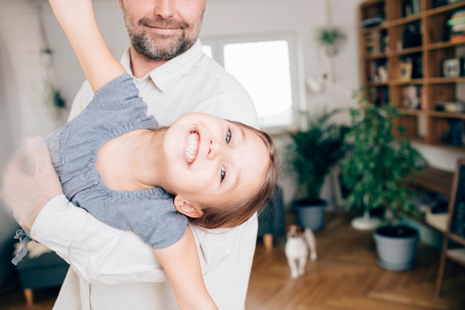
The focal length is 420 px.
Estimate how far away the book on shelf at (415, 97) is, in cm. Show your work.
Endpoints: (413, 85), (413, 109)
Actual size ≈ 24.2 cm
Size in the image = 109 - 85 = 24 px
Depth = focal length · actual size / size in the image = 420 · 24.2 / 24 = 423.5 cm
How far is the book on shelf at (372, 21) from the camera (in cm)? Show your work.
Endpoints: (361, 25), (384, 18)
Actual size ≈ 25.8 cm
Size in the image = √((384 - 361)² + (25 - 18)²) = 24 px
Depth = focal length · actual size / size in the image = 420 · 25.8 / 24 = 451.5 cm
